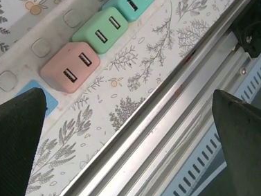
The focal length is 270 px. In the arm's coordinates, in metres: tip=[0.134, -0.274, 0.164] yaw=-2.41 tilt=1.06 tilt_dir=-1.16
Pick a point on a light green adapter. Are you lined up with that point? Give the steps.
Light green adapter: at (102, 30)
Where the gripper would land, going straight down: (80, 92)
Offset right in the image ≈ 0.016 m
Offset up in the image ≈ 0.052 m
Image right, in the arm's axes = (cos(yaw), sin(yaw)) = (cos(-2.41), sin(-2.41)) = (-0.744, -0.668)
Image up, in the arm's axes = (-sin(yaw), cos(yaw)) = (0.668, -0.744)
Move = offset right × image right + offset up × image up = 0.016 × (-0.744, -0.668) + 0.052 × (0.668, -0.744) = (0.023, -0.049) m
Goal = tip + move = (0.134, -0.274) + (0.023, -0.049) = (0.157, -0.323) m
Distance to move = √(0.023² + (-0.049)²) = 0.054 m
Lined up (within 0.02 m)? 0.054 ≥ 0.02, so no
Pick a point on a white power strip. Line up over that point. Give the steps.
White power strip: at (39, 42)
Where the gripper would land, going straight down: (80, 92)
Offset right in the image ≈ -0.027 m
Offset up in the image ≈ 0.046 m
Image right, in the arm's axes = (cos(yaw), sin(yaw)) = (cos(-2.41), sin(-2.41)) = (-0.744, -0.668)
Image up, in the arm's axes = (-sin(yaw), cos(yaw)) = (0.668, -0.744)
Move = offset right × image right + offset up × image up = -0.027 × (-0.744, -0.668) + 0.046 × (0.668, -0.744) = (0.051, -0.016) m
Goal = tip + move = (0.134, -0.274) + (0.051, -0.016) = (0.185, -0.290) m
Distance to move = √(0.051² + (-0.016)²) = 0.053 m
Already lined up (within 0.02 m)? 0.053 ≥ 0.02, so no
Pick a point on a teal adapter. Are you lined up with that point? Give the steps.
Teal adapter: at (134, 0)
Where the gripper would land, going straight down: (80, 92)
Offset right in the image ≈ 0.047 m
Offset up in the image ≈ 0.083 m
Image right, in the arm's axes = (cos(yaw), sin(yaw)) = (cos(-2.41), sin(-2.41)) = (-0.744, -0.668)
Image up, in the arm's axes = (-sin(yaw), cos(yaw)) = (0.668, -0.744)
Move = offset right × image right + offset up × image up = 0.047 × (-0.744, -0.668) + 0.083 × (0.668, -0.744) = (0.020, -0.093) m
Goal = tip + move = (0.134, -0.274) + (0.020, -0.093) = (0.154, -0.367) m
Distance to move = √(0.020² + (-0.093)²) = 0.095 m
Lined up (within 0.02 m)? 0.095 ≥ 0.02, so no
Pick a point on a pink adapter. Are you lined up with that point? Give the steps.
Pink adapter: at (70, 68)
Where the gripper would land, going straight down: (80, 92)
Offset right in the image ≈ -0.010 m
Offset up in the image ≈ 0.019 m
Image right, in the arm's axes = (cos(yaw), sin(yaw)) = (cos(-2.41), sin(-2.41)) = (-0.744, -0.668)
Image up, in the arm's axes = (-sin(yaw), cos(yaw)) = (0.668, -0.744)
Move = offset right × image right + offset up × image up = -0.010 × (-0.744, -0.668) + 0.019 × (0.668, -0.744) = (0.020, -0.007) m
Goal = tip + move = (0.134, -0.274) + (0.020, -0.007) = (0.154, -0.281) m
Distance to move = √(0.020² + (-0.007)²) = 0.021 m
Lined up (within 0.02 m)? 0.021 ≥ 0.02, so no
